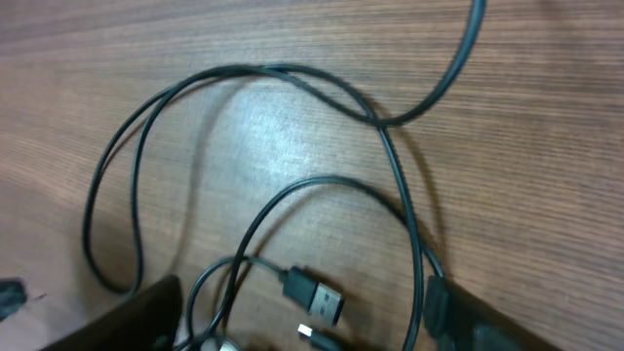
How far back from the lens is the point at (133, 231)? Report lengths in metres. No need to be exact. 0.20 m.
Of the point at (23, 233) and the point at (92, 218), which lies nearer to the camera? The point at (92, 218).
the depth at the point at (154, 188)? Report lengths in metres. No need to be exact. 0.20 m.
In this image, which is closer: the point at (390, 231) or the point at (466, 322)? The point at (466, 322).
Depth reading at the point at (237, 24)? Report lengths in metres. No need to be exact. 0.19 m.
